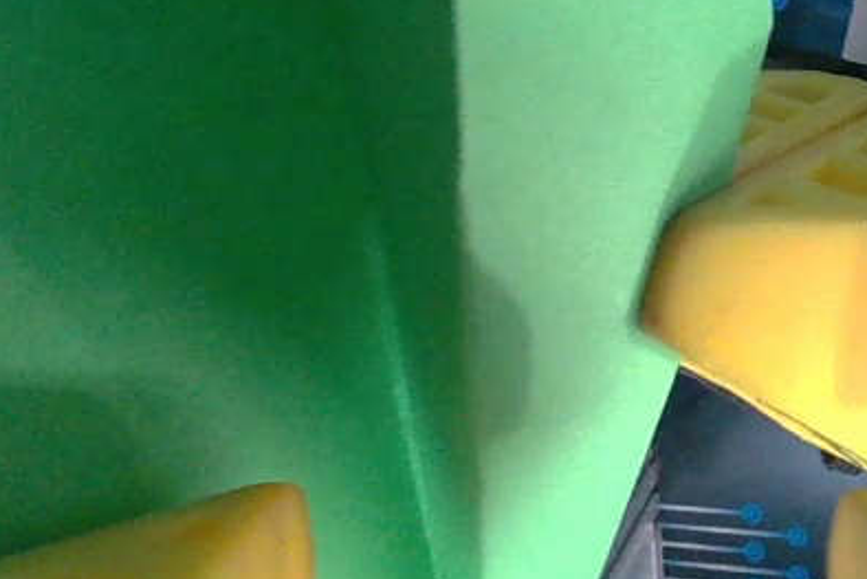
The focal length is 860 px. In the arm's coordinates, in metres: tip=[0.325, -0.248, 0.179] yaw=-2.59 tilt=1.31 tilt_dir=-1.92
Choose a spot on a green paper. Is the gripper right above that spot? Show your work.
Green paper: pixel (157, 130)
Going straight down, the gripper lands at: (480, 527)
Gap right in the picture ~ -0.031 m
Gap up in the picture ~ 0.040 m
Picture right, in the arm's axes = (cos(yaw), sin(yaw)) = (cos(-2.59), sin(-2.59)) = (-0.852, -0.524)
Picture up, in the arm's axes = (-sin(yaw), cos(yaw)) = (0.524, -0.852)
Move = gap right * picture right + gap up * picture up = -0.031 * (-0.852, -0.524) + 0.040 * (0.524, -0.852) = (0.047, -0.018) m
Goal = tip + move = (0.325, -0.248) + (0.047, -0.018) = (0.372, -0.266) m
Length of the move = sqrt(0.047**2 + (-0.018)**2) = 0.050 m
Lined up (within 0.02 m)? 0.050 >= 0.02, so no
